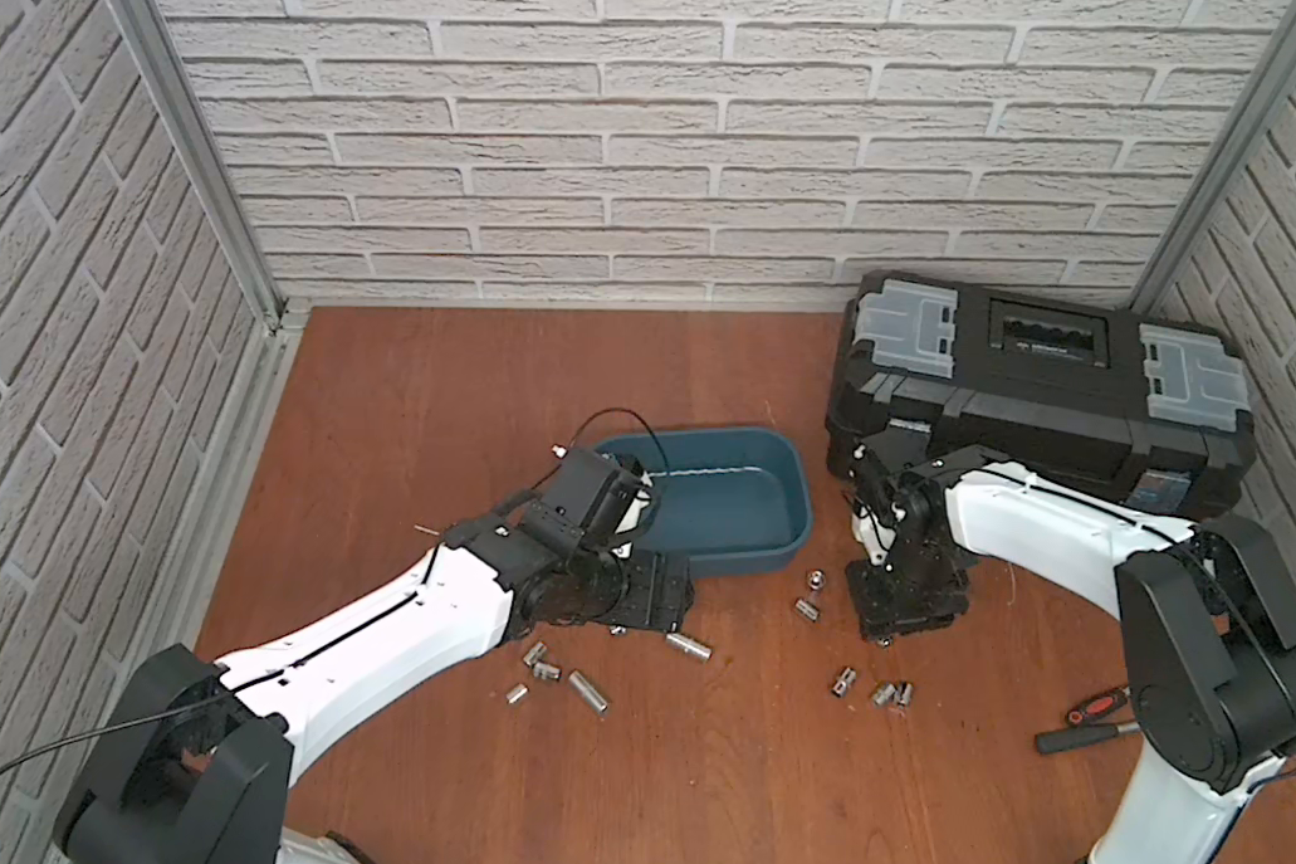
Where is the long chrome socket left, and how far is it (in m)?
(583, 686), 0.895 m
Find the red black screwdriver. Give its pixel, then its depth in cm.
(1094, 721), 87.6 cm
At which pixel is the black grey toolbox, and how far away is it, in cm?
(1124, 395), 91.2 cm
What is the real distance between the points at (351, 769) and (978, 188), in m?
0.95
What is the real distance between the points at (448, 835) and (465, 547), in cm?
36.9
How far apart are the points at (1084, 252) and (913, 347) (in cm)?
40.5
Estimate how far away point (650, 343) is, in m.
1.21
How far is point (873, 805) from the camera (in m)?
0.84
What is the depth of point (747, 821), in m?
0.83
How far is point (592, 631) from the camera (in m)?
0.94
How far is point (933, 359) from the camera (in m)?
0.94
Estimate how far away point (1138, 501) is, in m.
0.92
